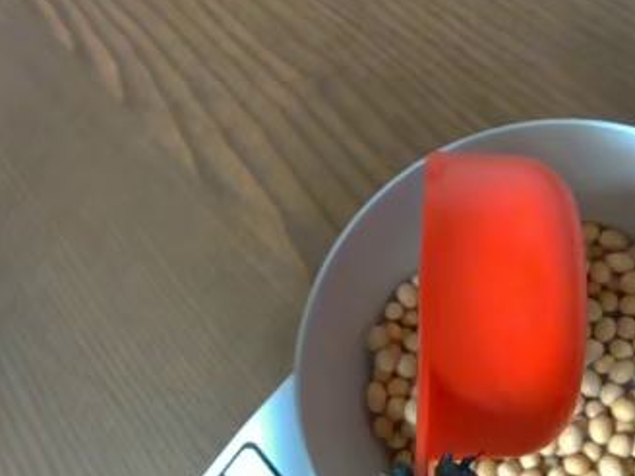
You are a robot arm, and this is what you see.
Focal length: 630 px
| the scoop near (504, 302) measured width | 3 centimeters |
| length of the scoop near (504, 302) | 6 centimeters |
